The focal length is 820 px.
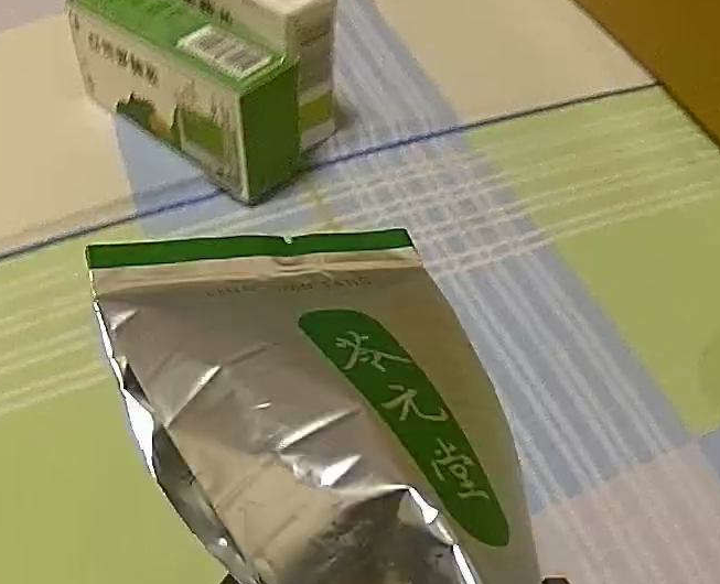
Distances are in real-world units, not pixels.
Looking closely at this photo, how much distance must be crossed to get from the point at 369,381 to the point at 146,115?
0.769 ft

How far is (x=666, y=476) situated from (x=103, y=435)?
0.18 metres

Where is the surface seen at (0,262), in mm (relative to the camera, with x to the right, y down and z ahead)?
(-141, -14, 304)

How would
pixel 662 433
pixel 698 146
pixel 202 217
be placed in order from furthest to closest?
pixel 698 146
pixel 202 217
pixel 662 433

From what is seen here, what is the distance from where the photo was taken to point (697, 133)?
367 millimetres

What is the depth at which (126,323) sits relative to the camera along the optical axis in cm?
15.0

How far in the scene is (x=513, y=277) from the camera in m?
0.30

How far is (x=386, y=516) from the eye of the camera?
0.13 m

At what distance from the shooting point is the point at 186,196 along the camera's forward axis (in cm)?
32.7

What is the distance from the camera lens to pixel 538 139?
35.6cm

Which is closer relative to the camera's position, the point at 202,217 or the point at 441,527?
the point at 441,527

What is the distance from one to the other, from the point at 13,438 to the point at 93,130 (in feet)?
0.51

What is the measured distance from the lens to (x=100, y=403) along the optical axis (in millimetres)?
264

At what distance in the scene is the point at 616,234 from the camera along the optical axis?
0.32 metres

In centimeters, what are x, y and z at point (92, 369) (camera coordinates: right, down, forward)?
(-9.2, 2.5, 27.2)

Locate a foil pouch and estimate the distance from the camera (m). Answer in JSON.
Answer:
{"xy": [332, 440], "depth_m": 0.133}

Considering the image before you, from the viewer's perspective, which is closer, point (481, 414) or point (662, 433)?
point (481, 414)

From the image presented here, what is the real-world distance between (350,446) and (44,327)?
19.0 cm
